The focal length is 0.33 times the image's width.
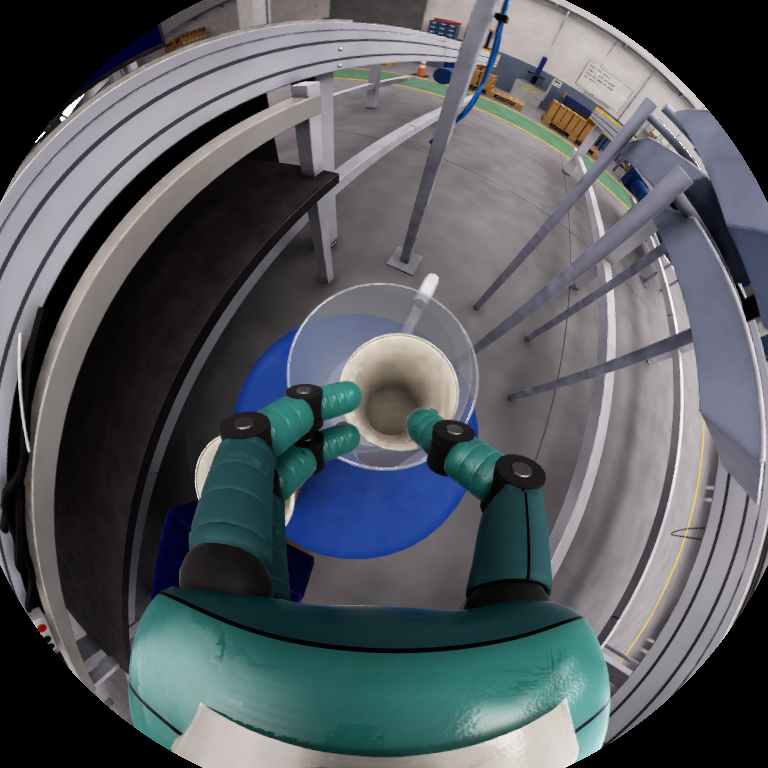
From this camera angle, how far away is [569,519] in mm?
556

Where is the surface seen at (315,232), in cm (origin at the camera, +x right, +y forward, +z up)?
(-20.7, 66.2, 45.8)

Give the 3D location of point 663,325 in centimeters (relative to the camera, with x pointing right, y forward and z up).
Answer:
(253.2, 126.8, 53.0)

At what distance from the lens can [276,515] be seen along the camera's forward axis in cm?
7.0

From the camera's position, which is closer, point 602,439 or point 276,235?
point 276,235

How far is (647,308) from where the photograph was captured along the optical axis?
49.32 inches

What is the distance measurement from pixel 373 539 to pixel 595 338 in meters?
1.490

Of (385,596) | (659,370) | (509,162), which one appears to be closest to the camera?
(385,596)

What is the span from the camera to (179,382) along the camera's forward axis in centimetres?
35.0

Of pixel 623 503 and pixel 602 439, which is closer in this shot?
pixel 602 439

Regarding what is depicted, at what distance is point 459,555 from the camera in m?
0.782

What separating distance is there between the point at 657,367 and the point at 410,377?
87.48 inches

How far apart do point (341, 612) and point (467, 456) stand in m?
0.074

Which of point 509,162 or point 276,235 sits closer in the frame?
point 276,235

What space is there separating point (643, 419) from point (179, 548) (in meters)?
2.208

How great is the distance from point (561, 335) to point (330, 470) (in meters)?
1.237

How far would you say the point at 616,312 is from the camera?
114.7cm

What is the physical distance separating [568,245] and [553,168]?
140.7 centimetres

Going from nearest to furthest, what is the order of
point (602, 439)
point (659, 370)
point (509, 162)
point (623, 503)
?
point (602, 439) < point (623, 503) < point (659, 370) < point (509, 162)

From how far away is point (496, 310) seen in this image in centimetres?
100.1

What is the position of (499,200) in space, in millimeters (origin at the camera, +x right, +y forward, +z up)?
(721, 1197, 1146)

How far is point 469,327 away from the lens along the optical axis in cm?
96.7

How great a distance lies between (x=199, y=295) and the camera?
1.202ft
